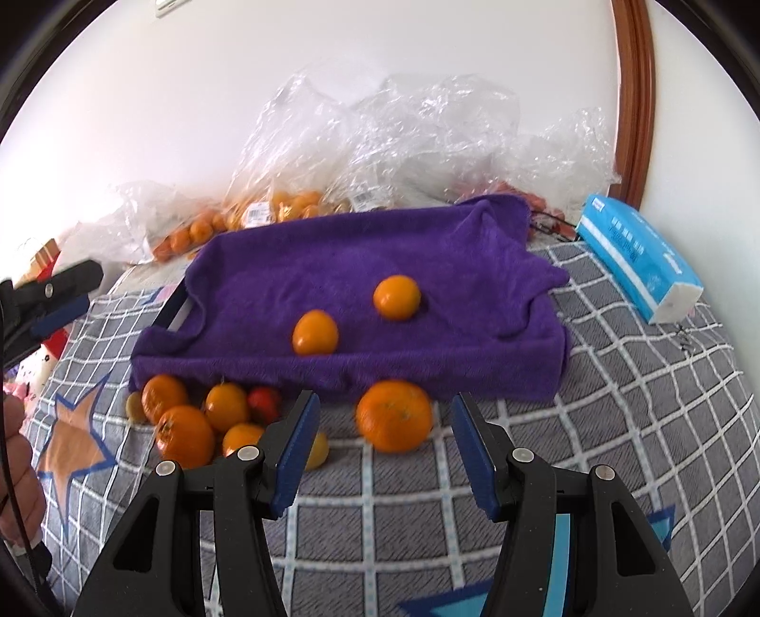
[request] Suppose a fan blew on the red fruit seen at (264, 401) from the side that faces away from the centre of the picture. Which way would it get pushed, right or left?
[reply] right
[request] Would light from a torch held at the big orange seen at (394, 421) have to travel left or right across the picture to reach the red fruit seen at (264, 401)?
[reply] left
